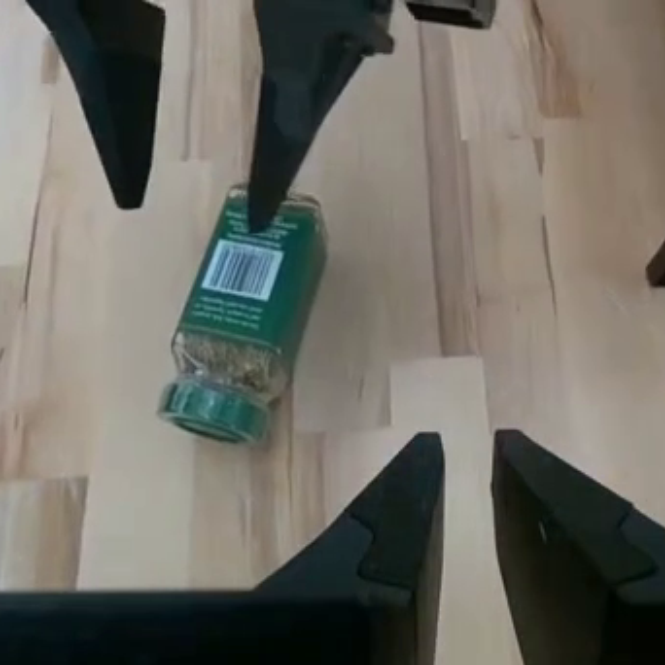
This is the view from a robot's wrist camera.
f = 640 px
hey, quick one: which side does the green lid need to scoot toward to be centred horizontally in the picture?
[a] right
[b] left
[a]
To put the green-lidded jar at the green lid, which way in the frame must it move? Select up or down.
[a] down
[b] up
[a]
